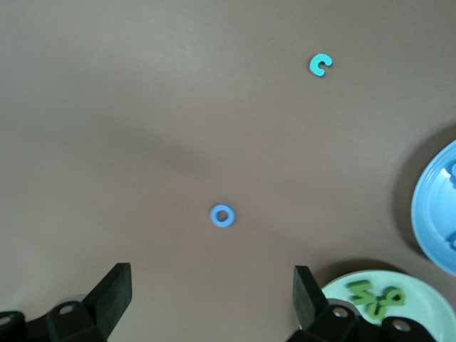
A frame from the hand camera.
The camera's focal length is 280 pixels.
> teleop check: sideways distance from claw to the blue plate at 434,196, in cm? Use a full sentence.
The left/right gap between the gripper fingers and the blue plate at 434,196 measures 26 cm right.
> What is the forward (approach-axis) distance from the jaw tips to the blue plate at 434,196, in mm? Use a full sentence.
Depth-wise, along the approach, the blue plate at 434,196 lies in front of the fingers by 178 mm.
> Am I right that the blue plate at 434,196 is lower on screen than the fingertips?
No.
